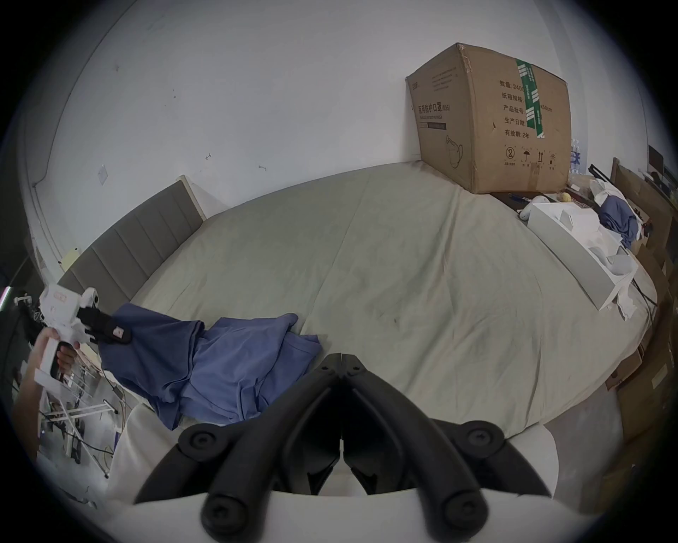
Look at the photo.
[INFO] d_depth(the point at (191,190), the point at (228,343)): 0.868 m
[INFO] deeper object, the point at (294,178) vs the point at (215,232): the point at (294,178)
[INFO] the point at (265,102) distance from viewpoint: 0.802 m
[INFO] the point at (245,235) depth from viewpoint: 0.670 m
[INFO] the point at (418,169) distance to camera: 0.825 m
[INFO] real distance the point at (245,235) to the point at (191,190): 0.953 m
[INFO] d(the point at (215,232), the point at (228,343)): 0.810 m
